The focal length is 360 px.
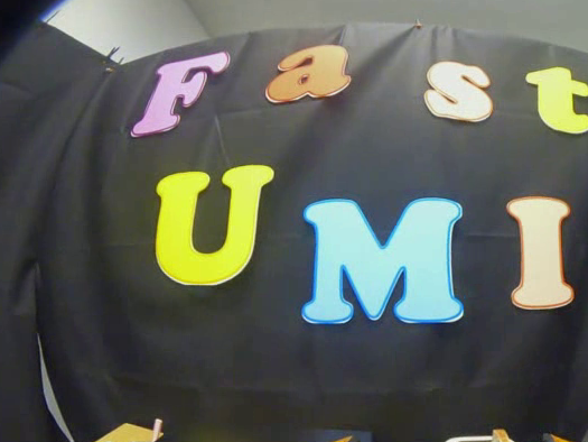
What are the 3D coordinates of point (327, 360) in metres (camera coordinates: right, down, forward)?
(0.063, 0.367, 0.790)

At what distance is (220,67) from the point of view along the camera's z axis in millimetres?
1053

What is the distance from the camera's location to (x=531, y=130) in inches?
31.98

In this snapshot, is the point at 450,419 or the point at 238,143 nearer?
the point at 450,419

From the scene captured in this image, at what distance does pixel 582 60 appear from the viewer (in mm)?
829

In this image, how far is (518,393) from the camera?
0.67 metres

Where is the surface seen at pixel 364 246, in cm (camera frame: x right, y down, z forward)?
(16.5, 6.8, 82.6)

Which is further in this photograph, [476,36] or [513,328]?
[476,36]

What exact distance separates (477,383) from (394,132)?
756 mm

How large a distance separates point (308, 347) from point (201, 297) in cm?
31.2

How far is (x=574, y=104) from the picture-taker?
2.604ft

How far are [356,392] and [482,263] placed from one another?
0.47 metres

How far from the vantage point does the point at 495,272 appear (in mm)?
750

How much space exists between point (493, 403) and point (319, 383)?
44.4 centimetres

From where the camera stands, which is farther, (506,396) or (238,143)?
(238,143)

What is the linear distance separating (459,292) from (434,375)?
0.24 metres

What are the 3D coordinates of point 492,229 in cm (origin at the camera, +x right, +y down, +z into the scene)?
(47.0, 1.3, 77.3)

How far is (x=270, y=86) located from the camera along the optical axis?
39.28 inches

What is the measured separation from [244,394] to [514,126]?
1.07m

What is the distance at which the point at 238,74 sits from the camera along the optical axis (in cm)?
103.0

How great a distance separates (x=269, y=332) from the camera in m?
0.83
